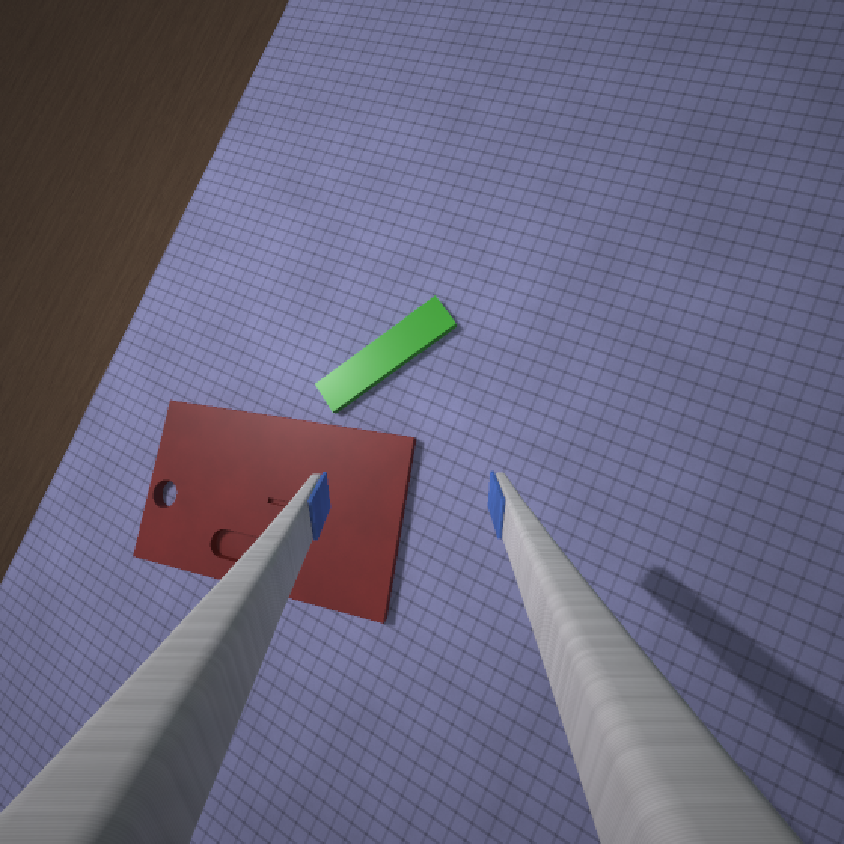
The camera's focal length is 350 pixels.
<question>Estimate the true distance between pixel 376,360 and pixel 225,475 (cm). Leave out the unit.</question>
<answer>14.6</answer>
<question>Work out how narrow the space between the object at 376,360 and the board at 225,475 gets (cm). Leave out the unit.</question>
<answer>0.9</answer>
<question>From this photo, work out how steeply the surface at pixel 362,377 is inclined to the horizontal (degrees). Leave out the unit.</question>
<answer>1</answer>
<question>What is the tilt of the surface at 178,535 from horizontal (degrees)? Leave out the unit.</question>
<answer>0</answer>
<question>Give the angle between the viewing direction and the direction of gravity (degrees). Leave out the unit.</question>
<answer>13</answer>
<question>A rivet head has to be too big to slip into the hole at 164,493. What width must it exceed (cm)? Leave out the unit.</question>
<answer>2.2</answer>
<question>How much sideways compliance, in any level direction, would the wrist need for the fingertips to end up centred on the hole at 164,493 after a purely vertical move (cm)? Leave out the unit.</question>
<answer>22.2</answer>
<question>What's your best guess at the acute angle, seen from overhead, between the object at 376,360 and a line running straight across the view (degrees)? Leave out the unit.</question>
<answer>34</answer>
